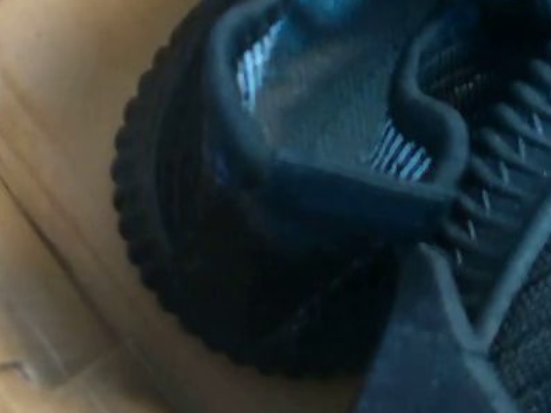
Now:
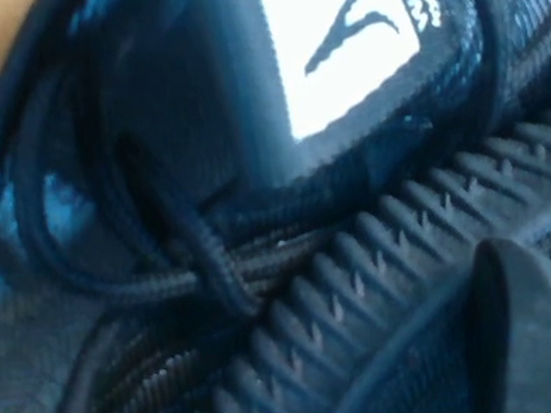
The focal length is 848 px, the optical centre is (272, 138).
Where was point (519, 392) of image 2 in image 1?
on the gripper
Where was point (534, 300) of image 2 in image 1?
on the gripper
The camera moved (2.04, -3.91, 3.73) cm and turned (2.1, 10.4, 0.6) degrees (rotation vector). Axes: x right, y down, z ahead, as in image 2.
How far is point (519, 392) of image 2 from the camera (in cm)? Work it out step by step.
Same point in image 1: it moves with the camera, so can't triangulate
Depth by eye ≈ 7.6 cm
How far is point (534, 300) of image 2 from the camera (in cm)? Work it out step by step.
Same point in image 1: it moves with the camera, so can't triangulate
Depth by eye ≈ 9.0 cm
